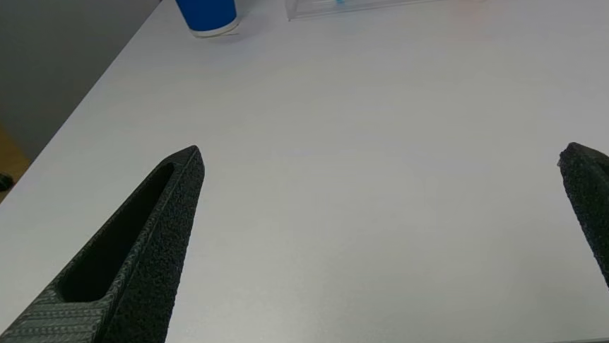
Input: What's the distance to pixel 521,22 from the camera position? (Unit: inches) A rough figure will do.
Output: 17 in
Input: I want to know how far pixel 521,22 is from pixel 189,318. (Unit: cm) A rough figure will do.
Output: 40 cm
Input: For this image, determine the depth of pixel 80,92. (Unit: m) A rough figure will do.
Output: 0.96 m
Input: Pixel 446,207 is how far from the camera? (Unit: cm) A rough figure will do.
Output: 27 cm
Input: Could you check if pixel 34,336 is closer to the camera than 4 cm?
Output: no
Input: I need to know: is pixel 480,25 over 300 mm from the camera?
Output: yes
